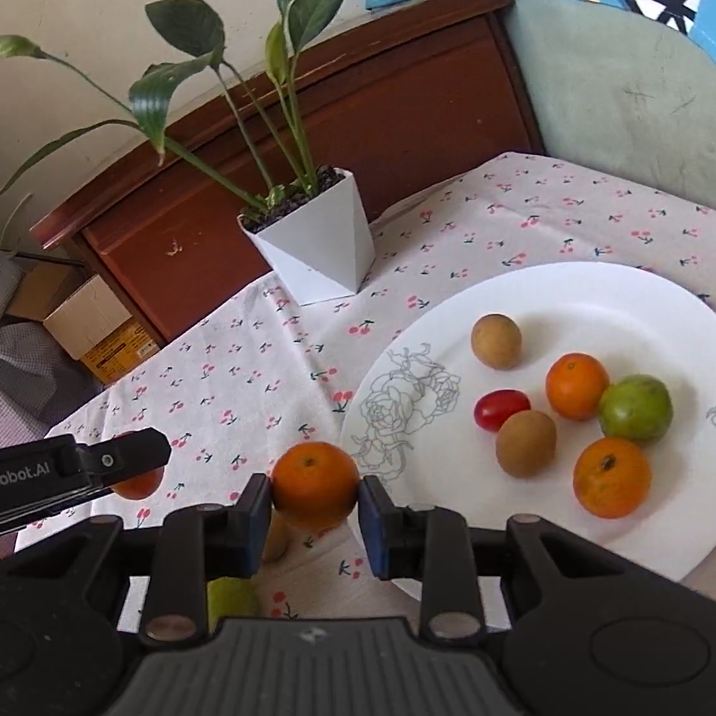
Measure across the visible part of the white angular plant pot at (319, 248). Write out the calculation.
Real span ≈ 8.0 cm
Edges: (277, 274), (366, 219)
Span in pixels = √((366 - 277)² + (274 - 219)²) = 105 px
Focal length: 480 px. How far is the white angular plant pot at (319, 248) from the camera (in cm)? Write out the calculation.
Distance from the camera = focal length × real span / span in pixels = 480 × 8.0 / 105 = 36.6 cm
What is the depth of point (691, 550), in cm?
11.9
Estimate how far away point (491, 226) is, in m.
0.344
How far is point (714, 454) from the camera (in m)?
0.137
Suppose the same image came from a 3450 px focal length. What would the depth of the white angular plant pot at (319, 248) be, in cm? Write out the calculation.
Distance from the camera = focal length × real span / span in pixels = 3450 × 8.0 / 105 = 262.9 cm
